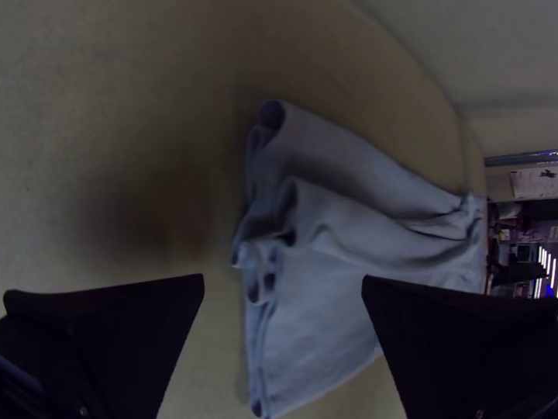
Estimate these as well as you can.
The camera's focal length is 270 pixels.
**For this photo, is the point at column 281, row 407 or the point at column 81, row 88 closer to the camera?**
the point at column 81, row 88

**Do you think the point at column 360, row 195 or the point at column 235, row 133 is closer to the camera?**
the point at column 235, row 133

**What is the depth value of the point at column 187, row 121?**
13.1 cm

**the depth at the point at column 201, row 358?**
12.9 cm

**Please tell me the depth of the point at column 76, row 262 as seen from the camera.**
9.4 cm

